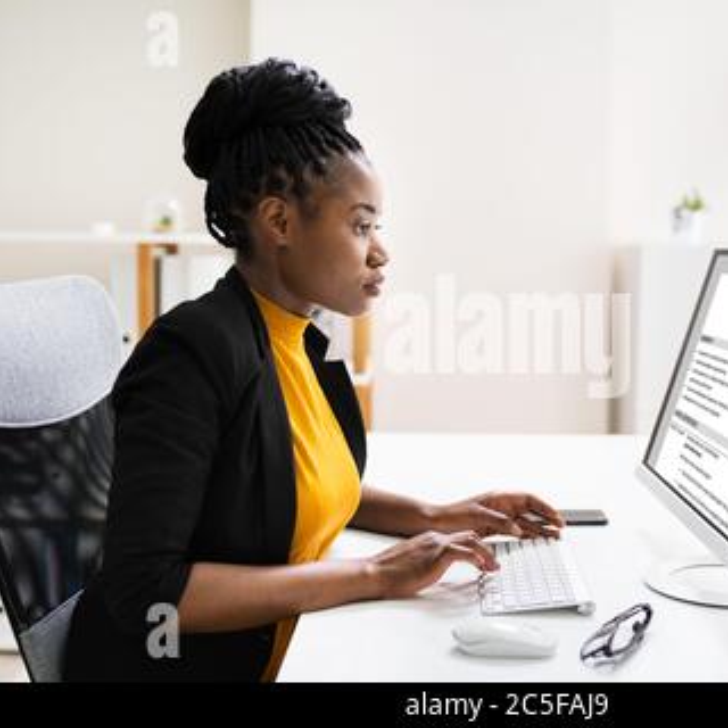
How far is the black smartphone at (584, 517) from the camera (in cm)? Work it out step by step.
Edges: (561, 517), (607, 517)
Real size parallel to the image plane ≈ 6.8 cm
Size in the image = 607 − 561 = 46 px
Focal length ≈ 970 px
Distance from the camera = focal length × real size / size in the image = 970 × 6.8 / 46 = 143.4 cm
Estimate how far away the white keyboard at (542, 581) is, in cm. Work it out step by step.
Edges: (477, 589), (587, 588)
Real size parallel to the image plane ≈ 12.9 cm
Size in the image = √((587 − 477)² + (589 − 588)²) = 110 px
Distance from the camera = focal length × real size / size in the image = 970 × 12.9 / 110 = 113.8 cm
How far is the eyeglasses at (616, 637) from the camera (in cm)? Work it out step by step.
Edges: (582, 661), (652, 606)
Real size parallel to the image plane ≈ 8.9 cm
Size in the image = √((652 − 582)² + (661 − 606)²) = 89 px
Distance from the camera = focal length × real size / size in the image = 970 × 8.9 / 89 = 97.0 cm
